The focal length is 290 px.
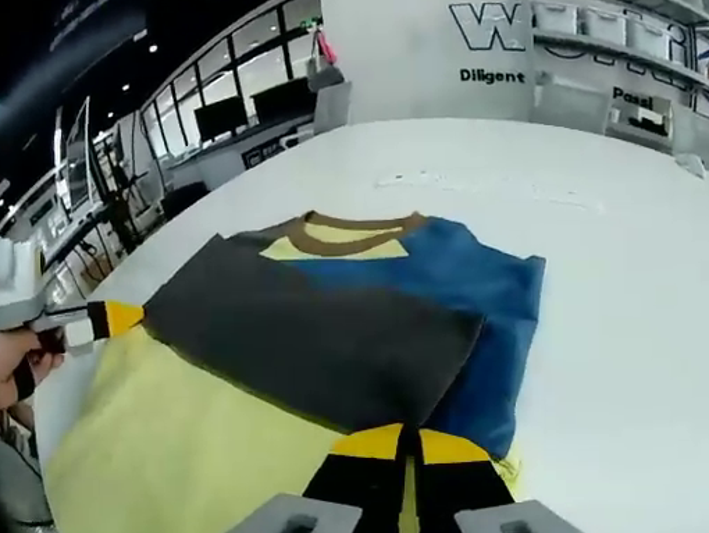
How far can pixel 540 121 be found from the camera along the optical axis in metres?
1.367

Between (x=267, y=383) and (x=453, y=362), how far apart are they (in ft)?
0.346

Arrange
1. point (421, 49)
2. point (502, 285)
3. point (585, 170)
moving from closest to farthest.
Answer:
point (502, 285) < point (585, 170) < point (421, 49)

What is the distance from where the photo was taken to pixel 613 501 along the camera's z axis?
54 millimetres

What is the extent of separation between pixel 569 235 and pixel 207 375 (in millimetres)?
310

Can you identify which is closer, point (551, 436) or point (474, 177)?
point (551, 436)

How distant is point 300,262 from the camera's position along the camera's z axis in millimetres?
251

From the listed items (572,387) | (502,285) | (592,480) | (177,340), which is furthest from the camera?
(177,340)

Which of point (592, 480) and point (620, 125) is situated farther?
point (620, 125)

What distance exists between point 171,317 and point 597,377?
1.052ft

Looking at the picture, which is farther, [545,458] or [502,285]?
[502,285]

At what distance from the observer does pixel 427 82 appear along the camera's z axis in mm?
2114

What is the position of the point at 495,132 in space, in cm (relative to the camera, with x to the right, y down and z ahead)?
(31.3, -32.3, 58.0)

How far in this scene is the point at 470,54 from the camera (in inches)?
71.61

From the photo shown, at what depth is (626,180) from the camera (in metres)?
0.297

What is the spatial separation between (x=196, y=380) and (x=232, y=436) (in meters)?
0.058

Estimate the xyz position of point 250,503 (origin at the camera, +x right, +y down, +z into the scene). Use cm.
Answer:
(-5.6, 10.9, 10.0)

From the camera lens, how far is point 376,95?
2.339m

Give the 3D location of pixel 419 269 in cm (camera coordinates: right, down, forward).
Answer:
(4.5, 0.2, 20.4)

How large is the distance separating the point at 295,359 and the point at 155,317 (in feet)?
0.579

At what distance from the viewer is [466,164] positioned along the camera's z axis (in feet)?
1.312

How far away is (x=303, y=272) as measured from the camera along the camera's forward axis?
23.5 centimetres

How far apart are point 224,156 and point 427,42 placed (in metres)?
1.853
